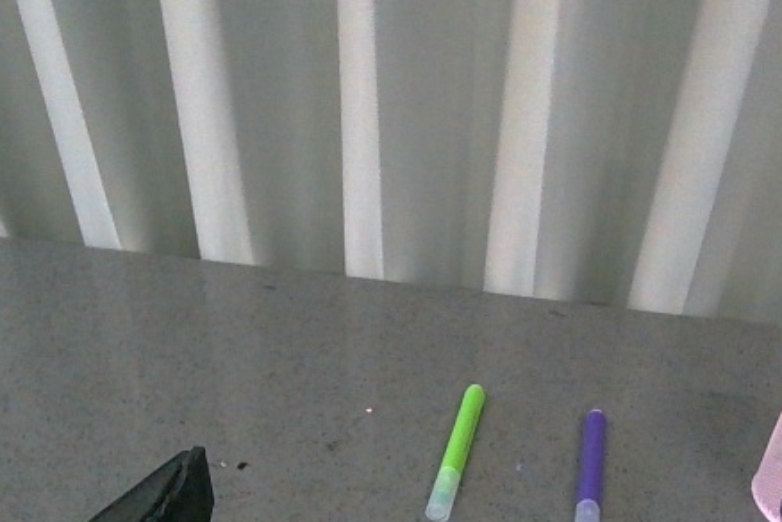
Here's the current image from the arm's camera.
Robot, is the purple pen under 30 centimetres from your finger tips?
no

